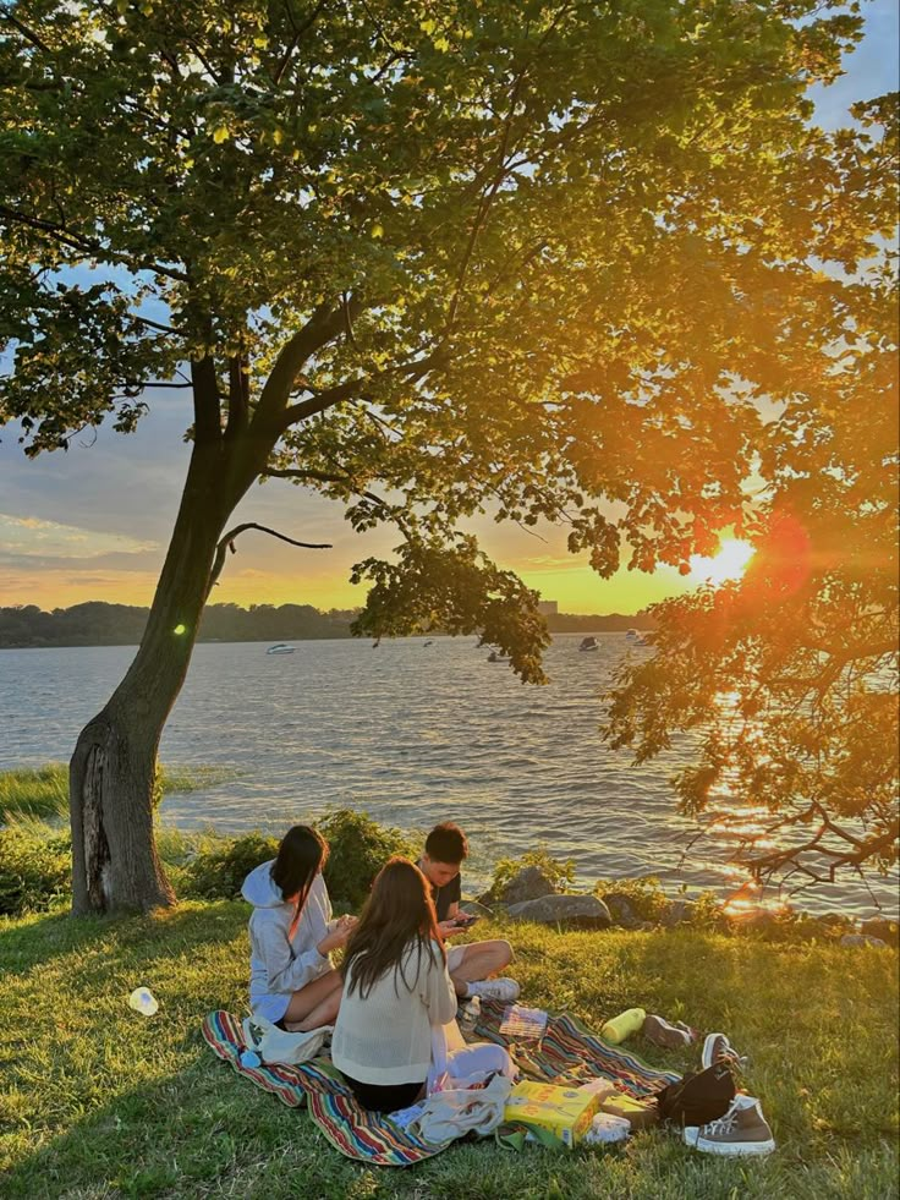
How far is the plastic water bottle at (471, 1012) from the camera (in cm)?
727.3
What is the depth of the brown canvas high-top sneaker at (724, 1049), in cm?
616.0
